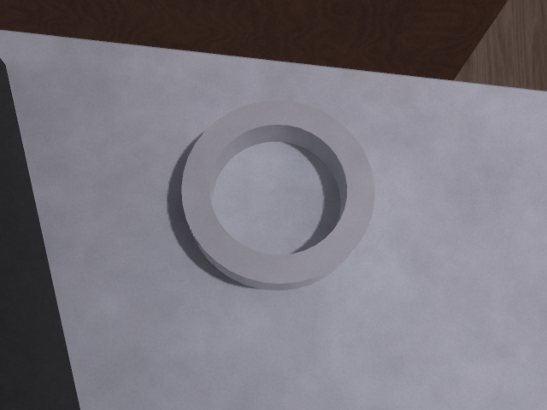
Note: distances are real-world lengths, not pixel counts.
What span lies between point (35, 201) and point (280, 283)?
0.500ft

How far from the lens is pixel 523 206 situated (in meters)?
0.34

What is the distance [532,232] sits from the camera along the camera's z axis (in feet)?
1.09

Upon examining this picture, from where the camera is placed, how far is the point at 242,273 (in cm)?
29.5

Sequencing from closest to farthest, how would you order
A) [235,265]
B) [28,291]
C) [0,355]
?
[0,355] → [28,291] → [235,265]

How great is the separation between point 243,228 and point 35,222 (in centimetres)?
11.6

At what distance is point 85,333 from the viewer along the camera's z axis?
30.6 cm

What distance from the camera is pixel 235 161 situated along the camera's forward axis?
339 millimetres

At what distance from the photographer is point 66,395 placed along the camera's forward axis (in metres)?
0.28

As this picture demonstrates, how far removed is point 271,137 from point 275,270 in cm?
8.6

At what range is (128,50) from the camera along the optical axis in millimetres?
359

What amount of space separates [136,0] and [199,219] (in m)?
0.45

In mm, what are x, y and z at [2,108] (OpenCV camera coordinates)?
(-153, -55, 319)

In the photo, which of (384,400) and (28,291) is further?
(384,400)

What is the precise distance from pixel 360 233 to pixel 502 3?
422 millimetres

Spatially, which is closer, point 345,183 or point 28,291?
point 28,291

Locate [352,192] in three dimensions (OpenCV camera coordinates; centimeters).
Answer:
(4.4, -0.7, 31.1)

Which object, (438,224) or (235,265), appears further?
(438,224)

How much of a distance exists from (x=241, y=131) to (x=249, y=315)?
103 mm

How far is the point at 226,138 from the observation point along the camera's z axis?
0.32m

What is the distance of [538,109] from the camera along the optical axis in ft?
1.17

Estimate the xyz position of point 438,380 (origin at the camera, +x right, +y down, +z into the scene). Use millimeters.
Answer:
(90, 96, 306)

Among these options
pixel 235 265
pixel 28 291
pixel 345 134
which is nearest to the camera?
pixel 28 291
